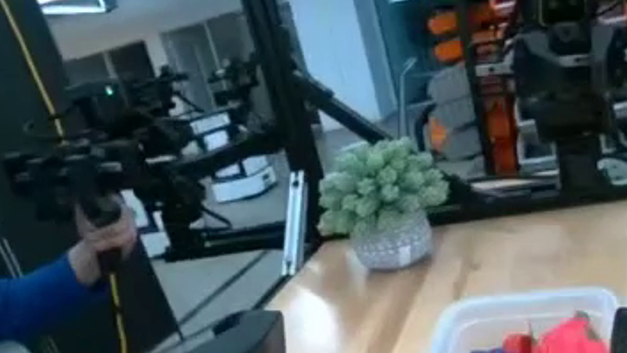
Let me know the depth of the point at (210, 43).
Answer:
~16.3 ft.
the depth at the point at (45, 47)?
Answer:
~8.8 ft.
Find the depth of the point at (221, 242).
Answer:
~3.1 ft.
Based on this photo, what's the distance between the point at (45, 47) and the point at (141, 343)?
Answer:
~4.6 ft.
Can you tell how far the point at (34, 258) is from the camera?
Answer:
~8.3 ft.
